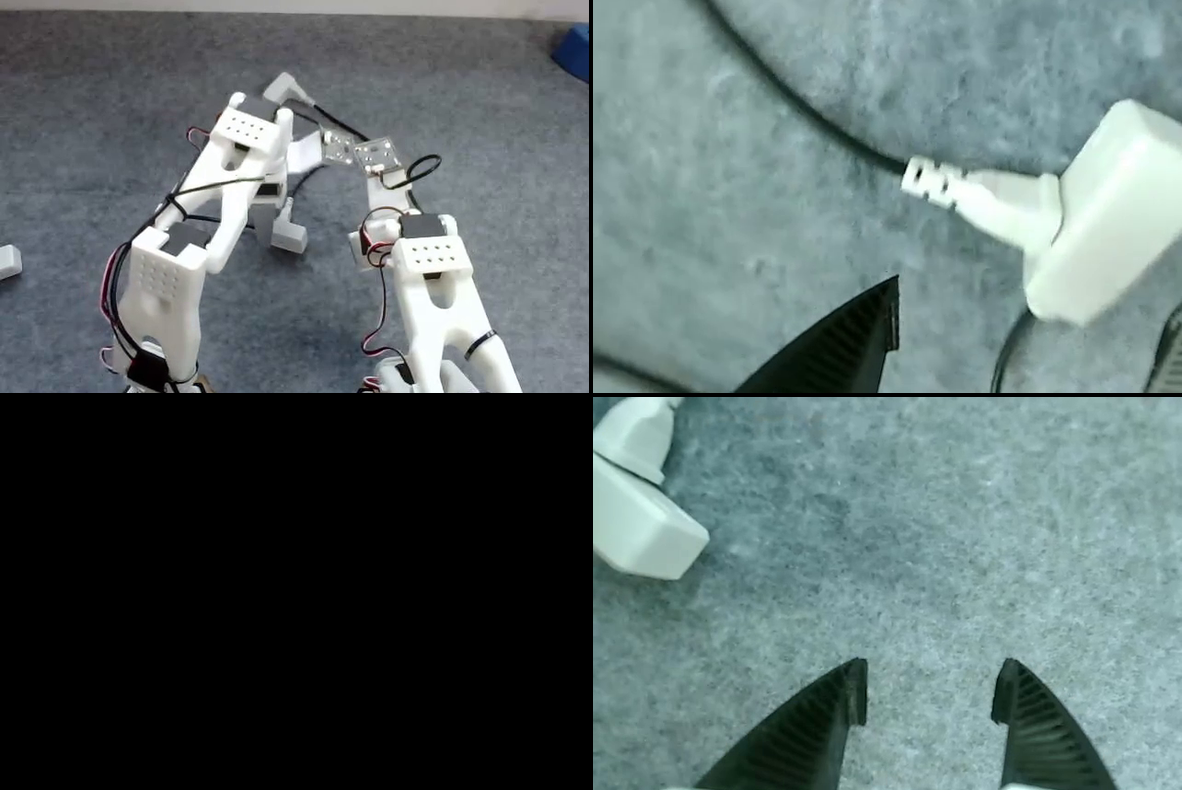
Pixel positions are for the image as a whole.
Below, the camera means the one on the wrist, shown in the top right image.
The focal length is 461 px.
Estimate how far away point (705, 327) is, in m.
0.143
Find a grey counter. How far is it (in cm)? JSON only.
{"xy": [747, 163], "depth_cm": 12.1}
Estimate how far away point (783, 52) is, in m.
0.109
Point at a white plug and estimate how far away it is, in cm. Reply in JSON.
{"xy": [1125, 219], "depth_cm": 9.5}
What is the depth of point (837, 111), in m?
0.115
